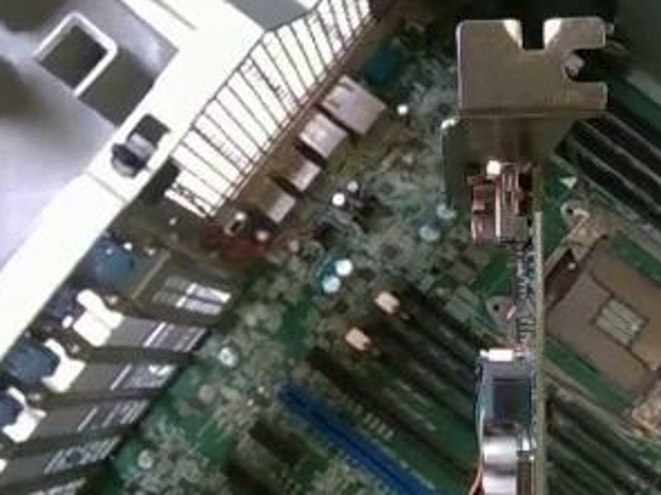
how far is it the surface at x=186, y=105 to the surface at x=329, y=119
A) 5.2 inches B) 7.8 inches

A) 5.2 inches

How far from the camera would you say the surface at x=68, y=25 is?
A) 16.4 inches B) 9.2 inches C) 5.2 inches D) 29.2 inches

A) 16.4 inches

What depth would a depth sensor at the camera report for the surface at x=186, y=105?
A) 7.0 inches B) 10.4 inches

B) 10.4 inches

